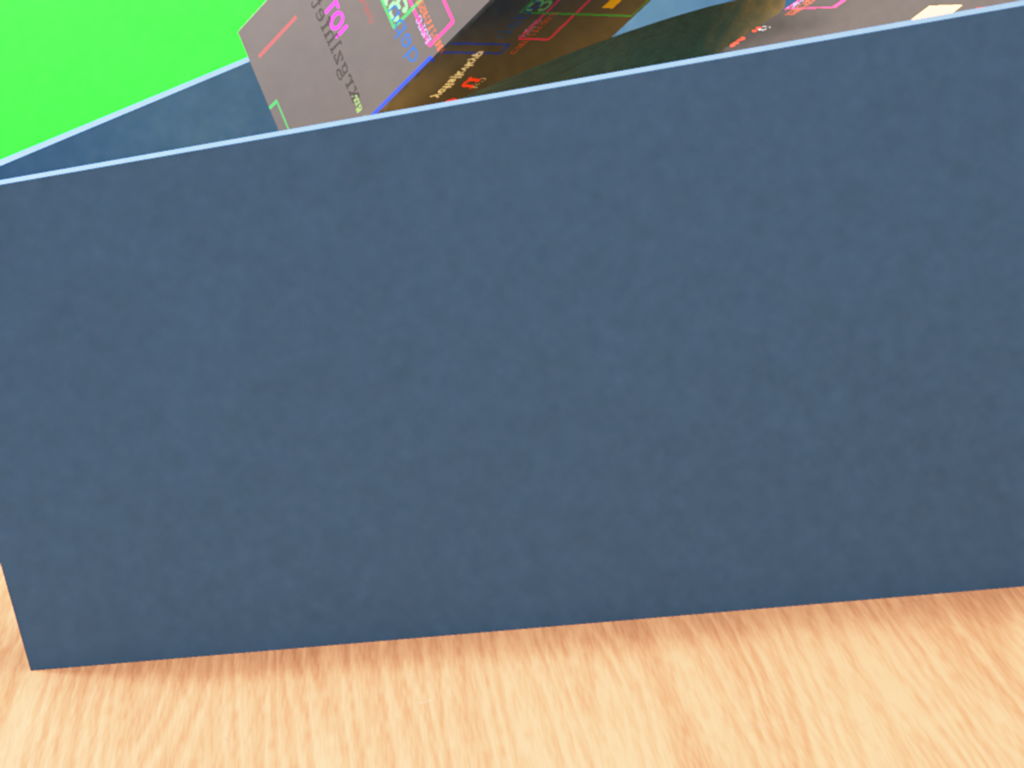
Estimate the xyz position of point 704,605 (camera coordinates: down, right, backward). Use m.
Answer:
(0.069, 0.060, -0.907)

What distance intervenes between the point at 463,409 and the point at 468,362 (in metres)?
0.016

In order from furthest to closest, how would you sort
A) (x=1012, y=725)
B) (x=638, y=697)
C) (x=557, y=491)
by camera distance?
(x=557, y=491), (x=638, y=697), (x=1012, y=725)

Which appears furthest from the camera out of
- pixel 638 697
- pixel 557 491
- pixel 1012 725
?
pixel 557 491

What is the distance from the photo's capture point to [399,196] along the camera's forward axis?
907 mm

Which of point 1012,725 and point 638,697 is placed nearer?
point 1012,725

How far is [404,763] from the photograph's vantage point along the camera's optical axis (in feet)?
2.751

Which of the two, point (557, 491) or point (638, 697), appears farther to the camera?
point (557, 491)

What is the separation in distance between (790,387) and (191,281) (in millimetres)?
204

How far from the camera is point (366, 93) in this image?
1.003 m

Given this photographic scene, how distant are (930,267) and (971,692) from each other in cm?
13.0

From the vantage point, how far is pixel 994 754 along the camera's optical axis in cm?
74.3

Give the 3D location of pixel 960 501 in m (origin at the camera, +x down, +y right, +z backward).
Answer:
(0.035, 0.133, -0.863)

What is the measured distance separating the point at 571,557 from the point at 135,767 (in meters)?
0.150

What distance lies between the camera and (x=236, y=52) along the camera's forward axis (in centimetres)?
168.7

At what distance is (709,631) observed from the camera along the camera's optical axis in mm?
890

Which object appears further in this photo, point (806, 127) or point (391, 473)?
point (391, 473)

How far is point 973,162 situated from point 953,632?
0.135 m

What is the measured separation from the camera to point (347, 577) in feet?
3.137

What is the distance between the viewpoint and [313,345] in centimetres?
93.5

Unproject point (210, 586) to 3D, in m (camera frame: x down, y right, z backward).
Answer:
(0.068, -0.101, -0.979)

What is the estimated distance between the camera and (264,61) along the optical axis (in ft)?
3.418

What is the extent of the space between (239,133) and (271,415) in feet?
0.811
